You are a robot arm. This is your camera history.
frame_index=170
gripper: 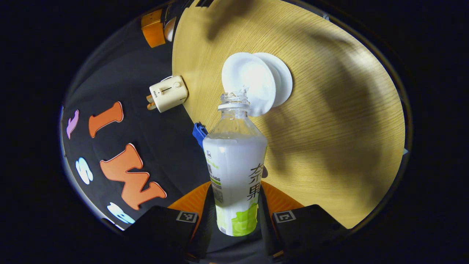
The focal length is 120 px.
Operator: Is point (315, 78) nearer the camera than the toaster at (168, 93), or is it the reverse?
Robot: point (315, 78)
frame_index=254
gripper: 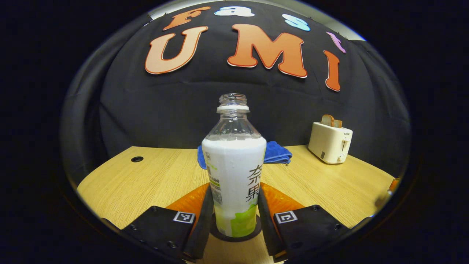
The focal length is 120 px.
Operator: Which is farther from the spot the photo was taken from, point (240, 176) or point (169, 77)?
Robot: point (169, 77)
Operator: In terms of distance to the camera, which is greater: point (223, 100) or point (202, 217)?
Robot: point (223, 100)
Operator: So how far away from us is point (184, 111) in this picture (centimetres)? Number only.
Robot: 44.8
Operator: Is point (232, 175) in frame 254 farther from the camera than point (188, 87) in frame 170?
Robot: no
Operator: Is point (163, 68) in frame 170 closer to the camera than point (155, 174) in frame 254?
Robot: no
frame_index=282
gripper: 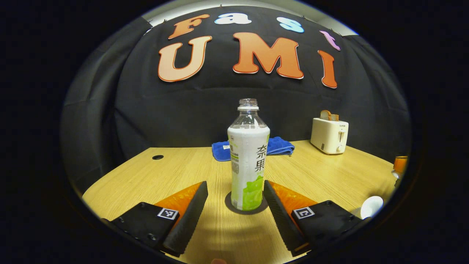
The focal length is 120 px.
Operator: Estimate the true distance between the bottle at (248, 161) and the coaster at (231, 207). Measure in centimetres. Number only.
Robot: 13.7
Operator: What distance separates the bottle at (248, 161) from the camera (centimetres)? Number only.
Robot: 15.3
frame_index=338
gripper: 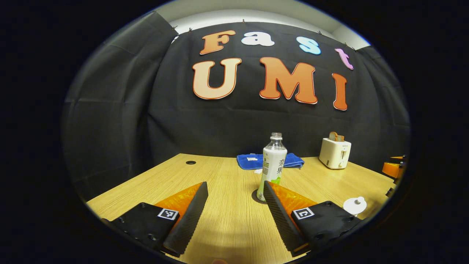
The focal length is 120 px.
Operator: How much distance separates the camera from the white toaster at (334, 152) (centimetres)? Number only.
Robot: 44.7
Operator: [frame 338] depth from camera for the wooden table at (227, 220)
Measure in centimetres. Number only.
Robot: 20.6
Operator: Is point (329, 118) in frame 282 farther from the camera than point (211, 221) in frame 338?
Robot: yes
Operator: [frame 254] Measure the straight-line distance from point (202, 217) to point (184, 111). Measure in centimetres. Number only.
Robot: 46.5
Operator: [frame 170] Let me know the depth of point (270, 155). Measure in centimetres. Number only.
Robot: 29.8
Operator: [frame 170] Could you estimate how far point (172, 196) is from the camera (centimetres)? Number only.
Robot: 49.7
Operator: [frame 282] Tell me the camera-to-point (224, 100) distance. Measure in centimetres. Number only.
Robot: 52.8
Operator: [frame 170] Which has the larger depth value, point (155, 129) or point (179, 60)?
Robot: point (155, 129)
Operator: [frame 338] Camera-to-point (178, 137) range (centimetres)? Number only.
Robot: 72.4
